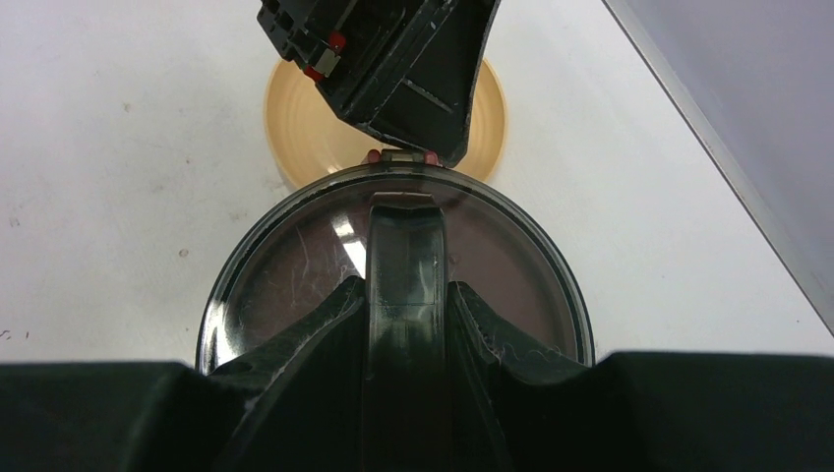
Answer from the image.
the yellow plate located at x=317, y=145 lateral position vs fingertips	8 centimeters to the left
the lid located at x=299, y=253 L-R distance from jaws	4 centimeters to the left
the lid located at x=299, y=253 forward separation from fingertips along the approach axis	2 centimeters
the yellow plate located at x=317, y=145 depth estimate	36 centimeters
